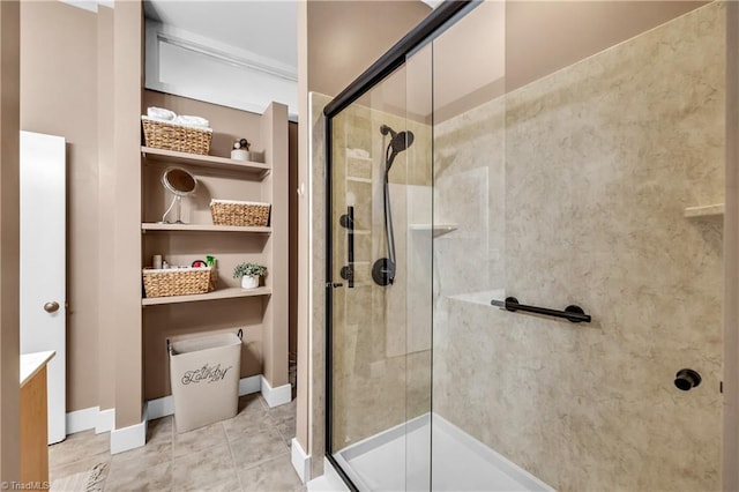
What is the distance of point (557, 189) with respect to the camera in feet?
4.64

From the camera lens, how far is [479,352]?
5.92 feet

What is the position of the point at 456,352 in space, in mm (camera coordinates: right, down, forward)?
(545, 668, 1941)

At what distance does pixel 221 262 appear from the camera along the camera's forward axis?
2.49 metres

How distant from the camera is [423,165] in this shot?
165cm

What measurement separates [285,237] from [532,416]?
6.51ft

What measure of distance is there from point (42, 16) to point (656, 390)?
3.74 metres

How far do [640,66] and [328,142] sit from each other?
1326mm

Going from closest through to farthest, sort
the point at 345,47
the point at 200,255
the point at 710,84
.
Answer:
the point at 710,84 < the point at 345,47 < the point at 200,255

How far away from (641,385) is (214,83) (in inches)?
125

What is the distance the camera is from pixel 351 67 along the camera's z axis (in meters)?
1.83

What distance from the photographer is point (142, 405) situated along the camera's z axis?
2.00m

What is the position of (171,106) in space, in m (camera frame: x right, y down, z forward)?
(-1.45, -1.02, 2.28)

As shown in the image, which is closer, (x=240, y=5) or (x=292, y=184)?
(x=240, y=5)

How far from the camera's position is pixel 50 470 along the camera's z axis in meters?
1.70

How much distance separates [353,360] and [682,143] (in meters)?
1.62

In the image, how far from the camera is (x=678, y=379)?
1020mm

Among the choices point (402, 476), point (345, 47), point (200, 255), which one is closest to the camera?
point (402, 476)

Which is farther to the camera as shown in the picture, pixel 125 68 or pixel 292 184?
pixel 292 184

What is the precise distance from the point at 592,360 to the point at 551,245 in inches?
20.2

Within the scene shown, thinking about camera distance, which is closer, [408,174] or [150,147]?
[408,174]

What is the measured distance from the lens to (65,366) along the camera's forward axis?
1.98 metres

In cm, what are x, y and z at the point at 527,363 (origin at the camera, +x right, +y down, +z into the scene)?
(79, 59, 155)
